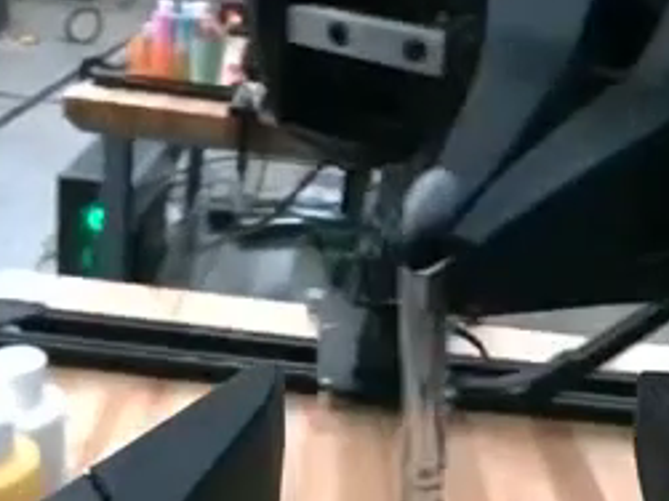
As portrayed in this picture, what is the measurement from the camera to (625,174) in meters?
0.122

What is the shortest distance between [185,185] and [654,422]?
2742mm

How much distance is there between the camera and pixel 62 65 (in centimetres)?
536.5

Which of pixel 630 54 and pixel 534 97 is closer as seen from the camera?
pixel 534 97

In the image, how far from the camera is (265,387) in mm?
100

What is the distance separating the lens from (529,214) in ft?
0.369

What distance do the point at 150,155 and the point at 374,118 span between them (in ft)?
6.308

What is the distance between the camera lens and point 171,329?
2.725ft

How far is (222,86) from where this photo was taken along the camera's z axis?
187.4 centimetres

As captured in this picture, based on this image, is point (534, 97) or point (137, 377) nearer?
point (534, 97)

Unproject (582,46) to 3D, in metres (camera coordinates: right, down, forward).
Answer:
(0.042, -0.035, 0.145)

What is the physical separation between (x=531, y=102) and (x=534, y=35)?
0.068 feet

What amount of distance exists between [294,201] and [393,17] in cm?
284.8

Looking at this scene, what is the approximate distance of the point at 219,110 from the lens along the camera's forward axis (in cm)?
174.5

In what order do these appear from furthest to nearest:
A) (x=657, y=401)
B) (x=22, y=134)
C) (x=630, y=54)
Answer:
(x=22, y=134)
(x=630, y=54)
(x=657, y=401)

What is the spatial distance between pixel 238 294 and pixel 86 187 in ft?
1.711

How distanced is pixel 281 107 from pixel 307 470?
1.670ft

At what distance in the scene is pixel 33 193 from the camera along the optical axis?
348.4cm

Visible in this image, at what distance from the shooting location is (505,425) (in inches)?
30.41

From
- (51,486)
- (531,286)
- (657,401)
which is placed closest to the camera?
(657,401)

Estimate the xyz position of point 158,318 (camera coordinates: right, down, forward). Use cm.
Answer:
(-17.0, 6.7, 85.3)

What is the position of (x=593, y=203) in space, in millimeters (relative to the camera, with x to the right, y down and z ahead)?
(37, -7, 120)

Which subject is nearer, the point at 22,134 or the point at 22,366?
the point at 22,366
